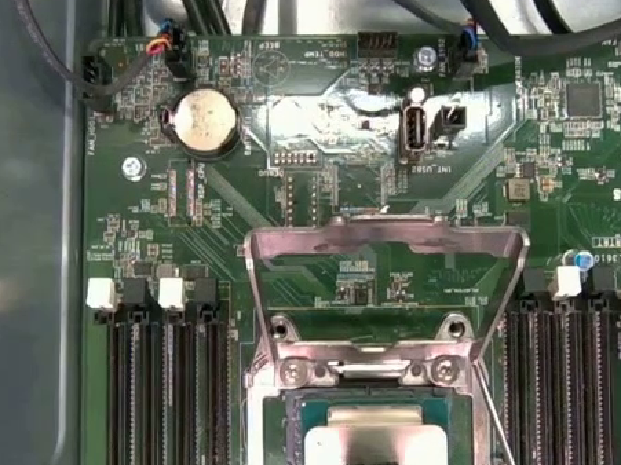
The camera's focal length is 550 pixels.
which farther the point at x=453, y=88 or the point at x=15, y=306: the point at x=453, y=88
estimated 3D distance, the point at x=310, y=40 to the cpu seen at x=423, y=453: 136 mm
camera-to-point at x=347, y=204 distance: 177 mm
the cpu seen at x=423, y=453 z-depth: 159 mm
